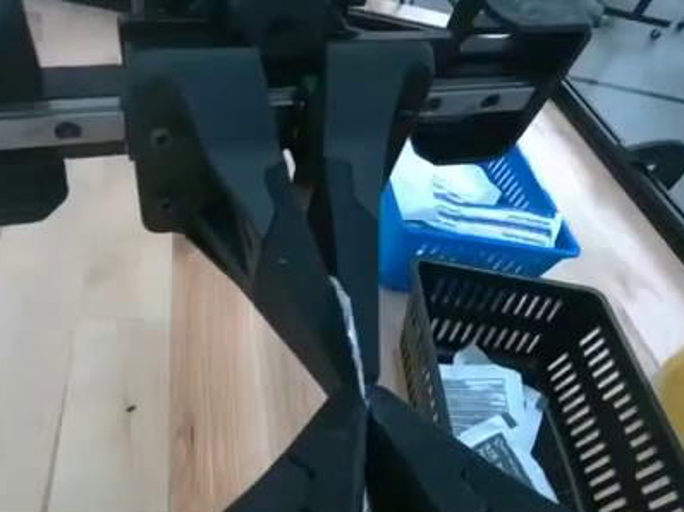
How far in the gripper's pointing direction does the black tray located at (540, 323) lie beyond the fingertips?
=> 0.185 m.
What is the lateral distance, with direction, from the gripper tips to the black tray located at (540, 323)?
=> 0.113 m to the right.
